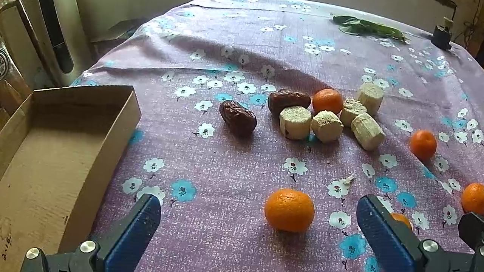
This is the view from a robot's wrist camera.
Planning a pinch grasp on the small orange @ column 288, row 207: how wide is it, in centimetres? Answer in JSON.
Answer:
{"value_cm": 3.5}
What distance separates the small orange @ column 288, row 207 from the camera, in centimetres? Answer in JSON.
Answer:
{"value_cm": 14.8}
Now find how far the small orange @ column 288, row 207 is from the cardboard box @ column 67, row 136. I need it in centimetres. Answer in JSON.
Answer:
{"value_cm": 26.1}
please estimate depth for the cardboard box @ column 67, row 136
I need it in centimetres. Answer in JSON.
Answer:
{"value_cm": 20.9}
